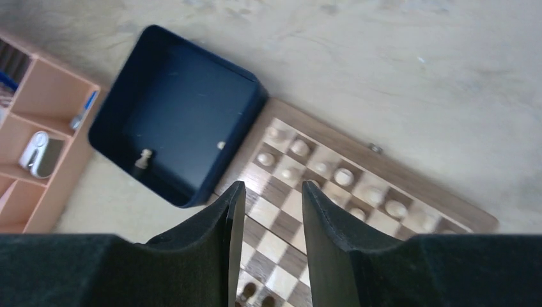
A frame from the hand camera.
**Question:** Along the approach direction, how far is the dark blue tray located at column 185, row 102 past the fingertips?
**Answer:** 23.2 centimeters

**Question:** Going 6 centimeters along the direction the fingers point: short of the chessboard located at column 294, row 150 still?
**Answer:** yes

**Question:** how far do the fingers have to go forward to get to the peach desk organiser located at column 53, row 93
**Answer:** 23.5 centimeters

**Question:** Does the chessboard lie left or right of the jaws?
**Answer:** right

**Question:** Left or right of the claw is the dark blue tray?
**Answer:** left

